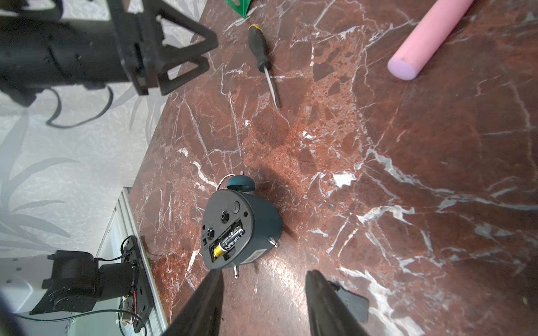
What's the along-axis gap between the gripper tips and the alarm at pixel (x=255, y=221)? Measure in cm. Format: JSON Answer: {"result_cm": 8.3}
How far left/right must the TCP travel to sit in line with the alarm at pixel (x=255, y=221)? Measure in cm. Format: JSON Positive means right. Answer: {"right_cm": -0.8}
